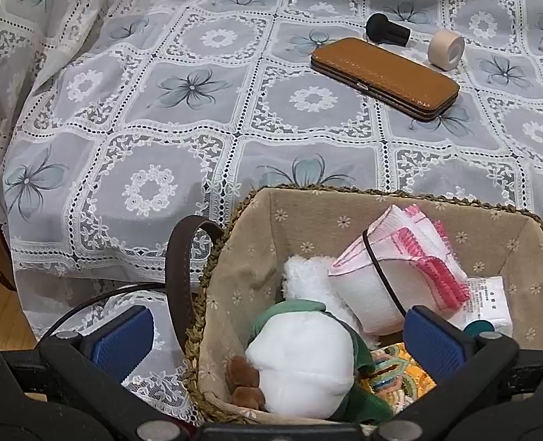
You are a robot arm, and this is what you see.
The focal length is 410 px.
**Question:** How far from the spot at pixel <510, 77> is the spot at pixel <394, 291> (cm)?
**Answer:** 37.0

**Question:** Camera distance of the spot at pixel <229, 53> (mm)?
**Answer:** 443

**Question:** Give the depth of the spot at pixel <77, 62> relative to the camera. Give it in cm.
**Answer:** 41.8

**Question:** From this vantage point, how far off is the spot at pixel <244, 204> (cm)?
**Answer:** 27.4

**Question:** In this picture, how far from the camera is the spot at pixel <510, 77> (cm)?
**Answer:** 43.2

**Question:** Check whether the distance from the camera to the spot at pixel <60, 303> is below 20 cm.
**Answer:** nope

